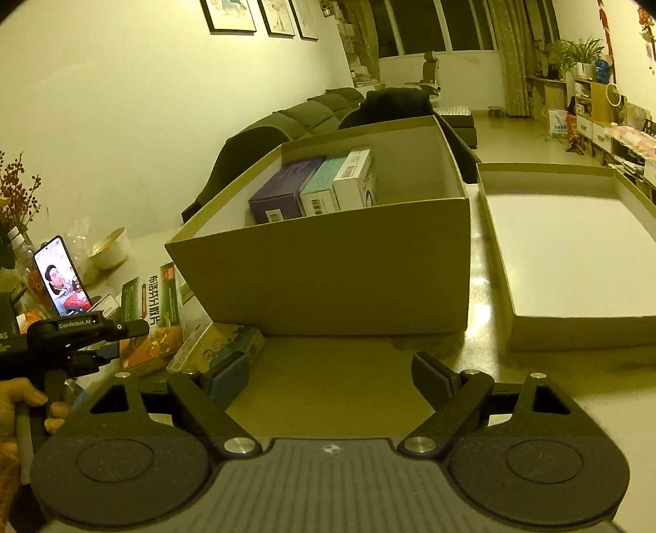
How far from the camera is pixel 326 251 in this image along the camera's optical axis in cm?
22.0

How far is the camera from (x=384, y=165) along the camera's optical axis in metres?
0.441

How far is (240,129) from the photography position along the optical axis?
4.752ft

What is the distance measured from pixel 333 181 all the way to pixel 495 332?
0.811 feet

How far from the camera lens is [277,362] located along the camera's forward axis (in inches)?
10.67

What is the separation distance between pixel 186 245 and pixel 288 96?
7.058 ft

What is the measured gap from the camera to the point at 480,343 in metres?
0.224

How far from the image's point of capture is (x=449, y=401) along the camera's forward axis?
7.3 cm

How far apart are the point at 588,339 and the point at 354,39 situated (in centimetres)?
475.5

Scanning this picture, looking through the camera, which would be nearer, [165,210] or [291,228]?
[291,228]

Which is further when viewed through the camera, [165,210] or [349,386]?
[165,210]

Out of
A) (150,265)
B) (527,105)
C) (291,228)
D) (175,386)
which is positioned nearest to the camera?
(175,386)

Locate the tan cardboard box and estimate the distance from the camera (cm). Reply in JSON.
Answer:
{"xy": [328, 271], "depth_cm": 23.2}

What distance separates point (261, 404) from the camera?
0.239 meters

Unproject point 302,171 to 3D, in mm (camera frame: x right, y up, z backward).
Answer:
(-40, 159, -415)

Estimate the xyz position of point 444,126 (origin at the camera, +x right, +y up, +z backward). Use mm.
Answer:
(344, 477, -803)

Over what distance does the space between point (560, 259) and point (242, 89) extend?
176.0cm

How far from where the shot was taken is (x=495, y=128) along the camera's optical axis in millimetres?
3128
